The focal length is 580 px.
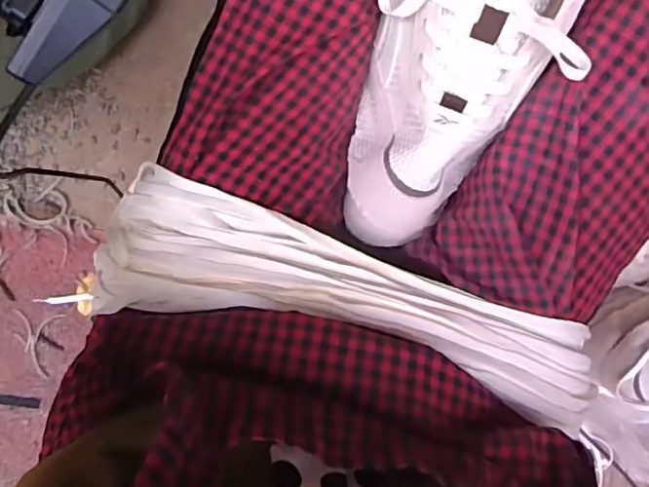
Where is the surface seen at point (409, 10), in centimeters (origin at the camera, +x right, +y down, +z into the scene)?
(5.0, -13.8, 34.2)

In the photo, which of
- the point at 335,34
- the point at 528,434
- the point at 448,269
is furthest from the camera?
the point at 448,269

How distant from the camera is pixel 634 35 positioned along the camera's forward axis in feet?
1.136

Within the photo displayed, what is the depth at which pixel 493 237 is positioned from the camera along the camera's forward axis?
1.256 feet

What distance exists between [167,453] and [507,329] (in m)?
0.227

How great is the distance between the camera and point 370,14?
1.200ft

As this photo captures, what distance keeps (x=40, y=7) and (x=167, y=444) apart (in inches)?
8.89

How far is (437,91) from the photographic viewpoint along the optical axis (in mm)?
356

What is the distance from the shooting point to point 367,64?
0.395 meters

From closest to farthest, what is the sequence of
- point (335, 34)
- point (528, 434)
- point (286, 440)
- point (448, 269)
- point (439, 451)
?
point (286, 440)
point (439, 451)
point (528, 434)
point (335, 34)
point (448, 269)

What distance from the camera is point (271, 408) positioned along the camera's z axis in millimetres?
281

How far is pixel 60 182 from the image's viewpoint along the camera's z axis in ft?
2.541

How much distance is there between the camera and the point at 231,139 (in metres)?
0.370

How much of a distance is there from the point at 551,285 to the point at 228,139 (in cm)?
22.9

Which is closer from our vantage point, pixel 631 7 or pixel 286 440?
pixel 286 440

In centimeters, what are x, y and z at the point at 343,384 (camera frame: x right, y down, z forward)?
(1.0, 7.6, 31.3)

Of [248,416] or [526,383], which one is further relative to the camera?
[526,383]

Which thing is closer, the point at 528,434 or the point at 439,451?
the point at 439,451

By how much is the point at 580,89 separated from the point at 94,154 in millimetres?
642

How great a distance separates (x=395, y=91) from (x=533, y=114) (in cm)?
9.0

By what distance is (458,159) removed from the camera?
38.7cm

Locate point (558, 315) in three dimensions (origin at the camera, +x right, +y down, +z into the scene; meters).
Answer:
(0.154, 0.047, 0.379)

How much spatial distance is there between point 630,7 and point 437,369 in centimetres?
24.6
